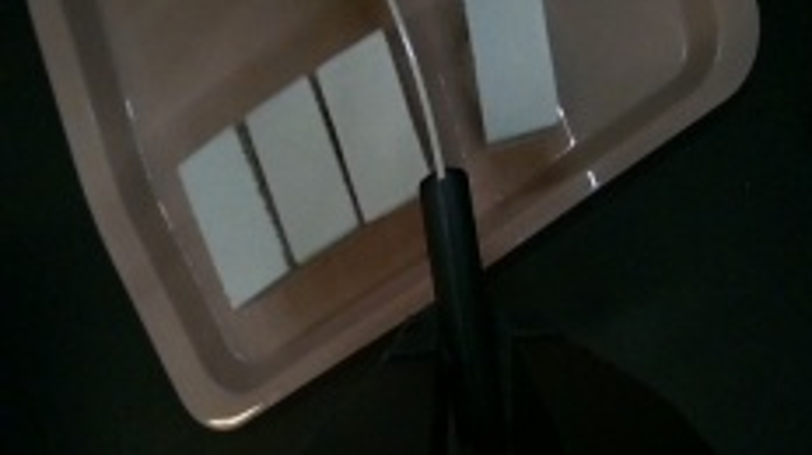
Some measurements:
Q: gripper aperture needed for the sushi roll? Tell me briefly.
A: Somewhere near 2.0 cm.
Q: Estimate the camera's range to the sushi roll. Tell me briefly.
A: About 14.6 cm.
